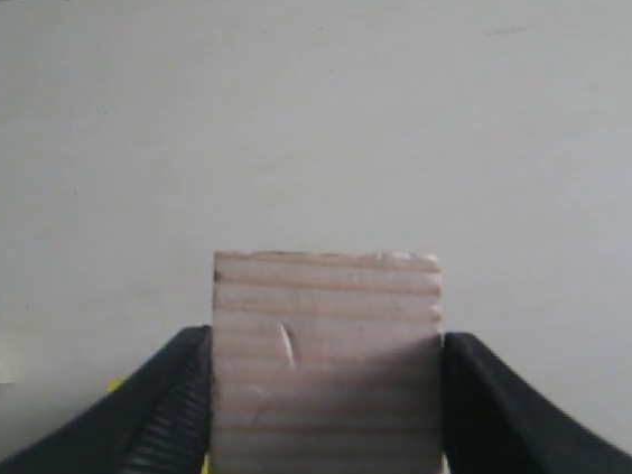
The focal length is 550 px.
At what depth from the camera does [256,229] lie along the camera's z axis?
1.367 ft

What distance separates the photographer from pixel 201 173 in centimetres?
42.8

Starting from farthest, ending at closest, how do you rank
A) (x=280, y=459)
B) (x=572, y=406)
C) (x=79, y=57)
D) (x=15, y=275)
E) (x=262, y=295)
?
(x=79, y=57), (x=15, y=275), (x=572, y=406), (x=262, y=295), (x=280, y=459)

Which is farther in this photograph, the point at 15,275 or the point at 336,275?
the point at 15,275

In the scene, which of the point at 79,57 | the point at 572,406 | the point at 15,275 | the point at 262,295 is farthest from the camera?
the point at 79,57

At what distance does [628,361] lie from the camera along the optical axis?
1.277 ft

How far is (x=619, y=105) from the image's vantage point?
0.436 metres

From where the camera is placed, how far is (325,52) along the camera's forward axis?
453 mm

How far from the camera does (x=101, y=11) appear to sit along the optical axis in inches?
18.30

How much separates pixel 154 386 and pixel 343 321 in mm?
38

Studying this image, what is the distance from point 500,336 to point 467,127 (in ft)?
0.536

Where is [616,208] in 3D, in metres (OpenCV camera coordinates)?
(0.227, -0.021, 0.416)

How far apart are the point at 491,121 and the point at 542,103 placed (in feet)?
0.147

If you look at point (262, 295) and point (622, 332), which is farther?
point (622, 332)

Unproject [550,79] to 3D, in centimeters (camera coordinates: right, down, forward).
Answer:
(19.0, -12.8, 44.3)

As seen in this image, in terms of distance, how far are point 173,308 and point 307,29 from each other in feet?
0.822

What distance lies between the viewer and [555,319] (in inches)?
15.62

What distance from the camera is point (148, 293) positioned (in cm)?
40.6

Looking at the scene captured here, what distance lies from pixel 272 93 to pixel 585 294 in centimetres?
28.3

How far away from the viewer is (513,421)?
0.080 m

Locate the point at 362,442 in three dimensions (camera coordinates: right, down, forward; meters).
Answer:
(0.006, 0.028, 0.076)
